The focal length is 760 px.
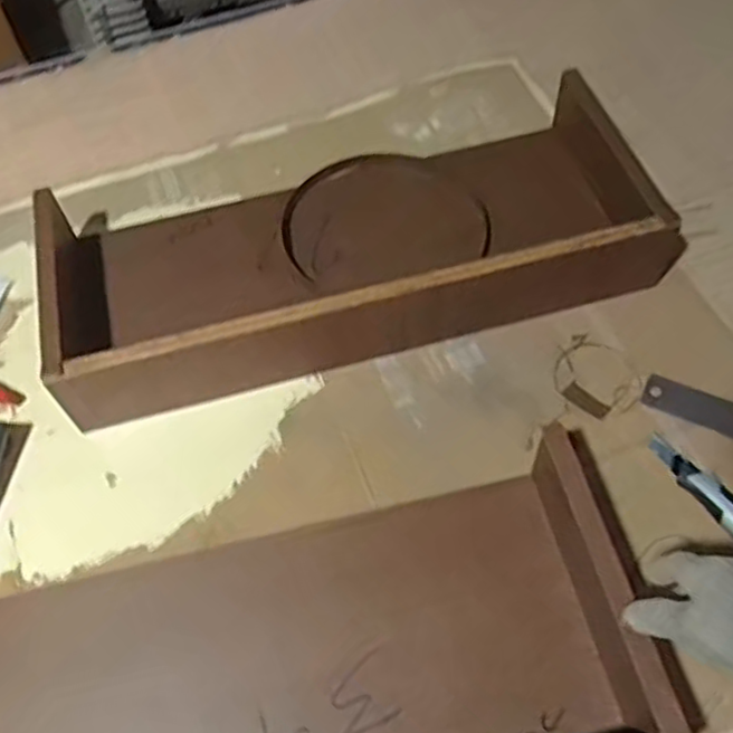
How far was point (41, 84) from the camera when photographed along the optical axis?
4.063 ft

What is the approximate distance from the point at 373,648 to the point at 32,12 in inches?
81.52

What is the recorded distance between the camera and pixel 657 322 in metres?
0.875

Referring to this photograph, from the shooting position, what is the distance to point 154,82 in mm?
1243

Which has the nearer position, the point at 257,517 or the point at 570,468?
the point at 570,468

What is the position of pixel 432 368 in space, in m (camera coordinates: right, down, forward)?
(0.078, 0.002, 0.892)

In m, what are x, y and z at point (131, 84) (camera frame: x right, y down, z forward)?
(-0.381, -0.457, 1.238)

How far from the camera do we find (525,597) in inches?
28.21

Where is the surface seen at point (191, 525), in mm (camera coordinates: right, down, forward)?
(-184, 168, 805)

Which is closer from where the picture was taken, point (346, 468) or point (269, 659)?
point (269, 659)

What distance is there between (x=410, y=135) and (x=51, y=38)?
59.77 inches

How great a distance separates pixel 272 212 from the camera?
99.5cm

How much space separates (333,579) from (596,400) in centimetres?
35.0

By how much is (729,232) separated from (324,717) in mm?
772

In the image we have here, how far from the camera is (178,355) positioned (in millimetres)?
802

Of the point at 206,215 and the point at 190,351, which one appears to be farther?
the point at 206,215

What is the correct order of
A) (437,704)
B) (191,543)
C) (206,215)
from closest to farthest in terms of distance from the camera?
(437,704) → (191,543) → (206,215)

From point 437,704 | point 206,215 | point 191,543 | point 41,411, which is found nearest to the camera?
point 437,704

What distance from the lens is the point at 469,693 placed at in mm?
684

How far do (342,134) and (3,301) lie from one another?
51.5cm

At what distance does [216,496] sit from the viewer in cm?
82.1

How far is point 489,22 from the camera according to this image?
4.371ft

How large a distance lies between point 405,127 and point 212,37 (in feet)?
1.251
